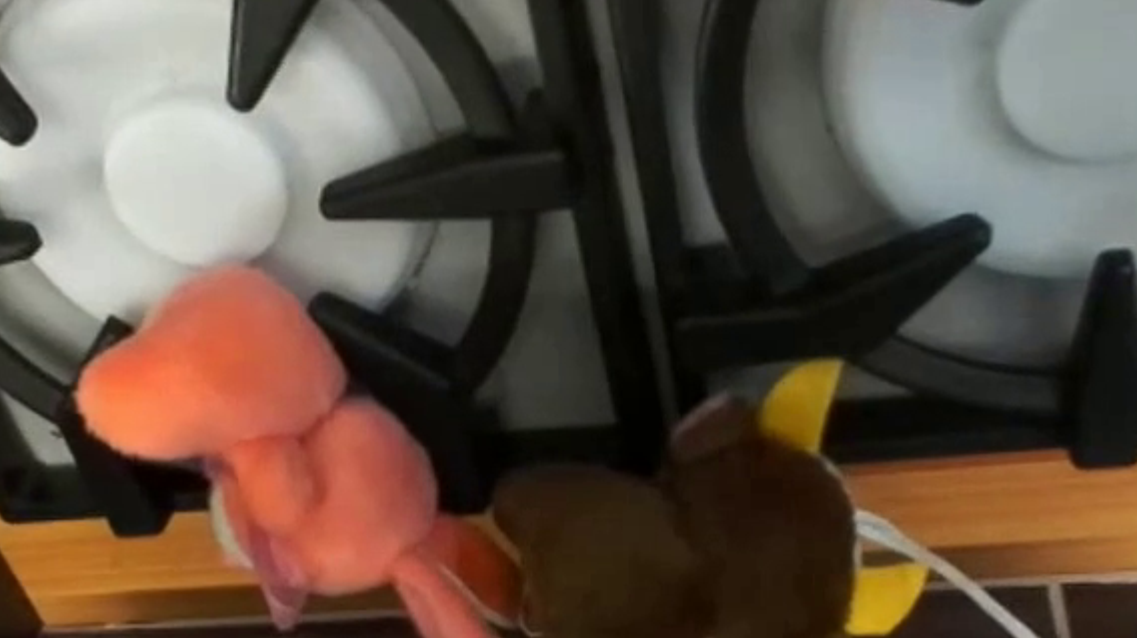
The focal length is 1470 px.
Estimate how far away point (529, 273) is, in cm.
23.6
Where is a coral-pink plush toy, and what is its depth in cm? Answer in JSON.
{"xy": [365, 497], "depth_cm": 23.8}
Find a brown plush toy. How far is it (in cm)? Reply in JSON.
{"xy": [615, 577], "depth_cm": 24.6}
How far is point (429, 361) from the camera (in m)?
0.25
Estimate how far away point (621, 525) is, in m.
0.25
